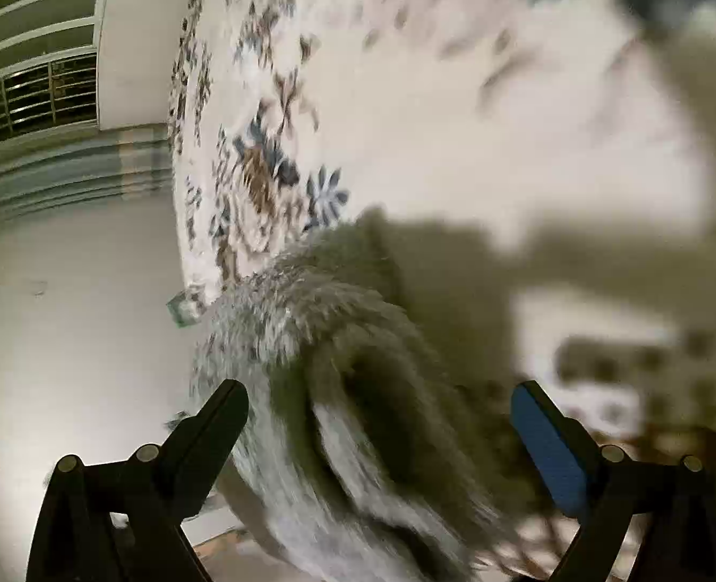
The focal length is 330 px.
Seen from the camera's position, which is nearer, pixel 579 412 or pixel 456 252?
pixel 579 412

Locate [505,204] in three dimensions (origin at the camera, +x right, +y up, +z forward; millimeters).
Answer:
(68, 40, 136)

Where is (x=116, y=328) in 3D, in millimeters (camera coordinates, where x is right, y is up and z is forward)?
(-1761, -271, 1893)

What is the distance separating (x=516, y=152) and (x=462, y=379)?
4.95 inches

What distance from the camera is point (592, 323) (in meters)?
0.111

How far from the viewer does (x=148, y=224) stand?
6.939ft

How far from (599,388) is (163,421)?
2.568m

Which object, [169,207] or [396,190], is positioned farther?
[169,207]

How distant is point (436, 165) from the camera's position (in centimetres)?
16.4

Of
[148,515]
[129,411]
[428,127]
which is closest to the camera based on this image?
[148,515]

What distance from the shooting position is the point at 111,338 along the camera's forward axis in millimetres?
1860

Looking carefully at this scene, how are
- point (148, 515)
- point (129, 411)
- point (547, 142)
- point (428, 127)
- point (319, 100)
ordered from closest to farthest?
point (148, 515) < point (547, 142) < point (428, 127) < point (319, 100) < point (129, 411)

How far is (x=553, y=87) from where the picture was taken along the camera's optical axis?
101mm

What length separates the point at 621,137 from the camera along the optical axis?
0.085 metres

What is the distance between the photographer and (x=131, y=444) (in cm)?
175.0

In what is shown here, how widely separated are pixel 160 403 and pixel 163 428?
0.606 ft

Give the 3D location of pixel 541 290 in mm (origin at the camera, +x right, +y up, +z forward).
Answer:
(82, 0, 130)

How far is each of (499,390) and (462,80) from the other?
0.538 feet

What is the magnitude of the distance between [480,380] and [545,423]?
88mm

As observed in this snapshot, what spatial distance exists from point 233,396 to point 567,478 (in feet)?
0.356

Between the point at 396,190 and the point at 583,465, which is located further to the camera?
the point at 396,190

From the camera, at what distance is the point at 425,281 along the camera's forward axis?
18.6 centimetres

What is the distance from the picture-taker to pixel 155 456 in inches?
2.55
